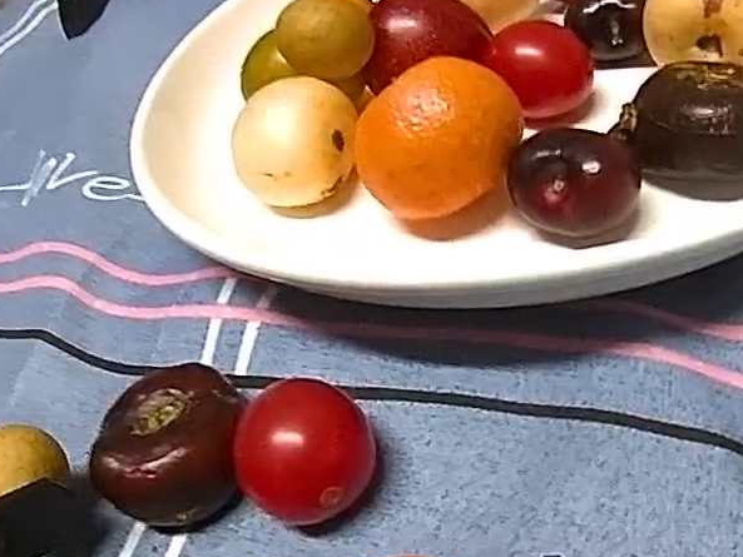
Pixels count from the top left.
Question: If the red fruit located at (424, 23) were slid straight toward the dark purple fruit located at (576, 180), would it move left or right across the image?
Answer: right

Question: If you cut the photo vertically between the red fruit located at (424, 23) and the dark purple fruit located at (576, 180), would the dark purple fruit located at (576, 180) be on the right-hand piece?
Answer: yes

